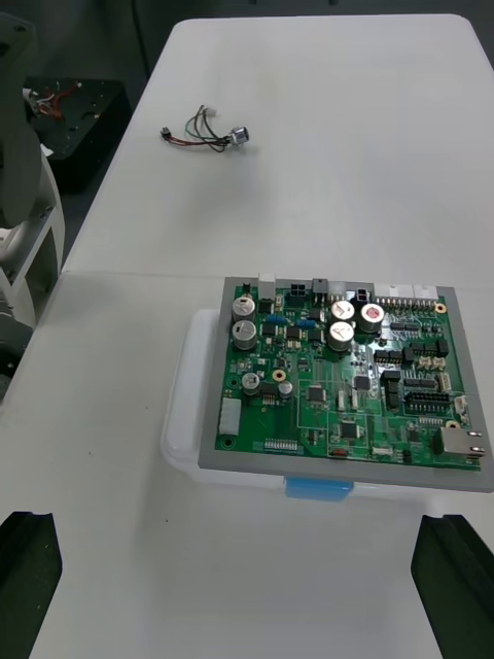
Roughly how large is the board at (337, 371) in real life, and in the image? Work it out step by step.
Physical size ≈ 17.2 cm
Edges: (225, 361), (462, 382)
Size in the image = sqrt((462 - 225)^2 + (382 - 361)^2) = 238 px
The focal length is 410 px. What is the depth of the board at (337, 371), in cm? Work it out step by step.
Depth = focal length * physical size / size in the image = 410 * 17.2 / 238 = 29.6 cm
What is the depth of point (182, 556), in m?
0.364
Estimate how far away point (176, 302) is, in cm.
51.7
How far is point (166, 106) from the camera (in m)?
0.805
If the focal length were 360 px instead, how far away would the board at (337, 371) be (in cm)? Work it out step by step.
Depth = focal length * physical size / size in the image = 360 * 17.2 / 238 = 26.0 cm
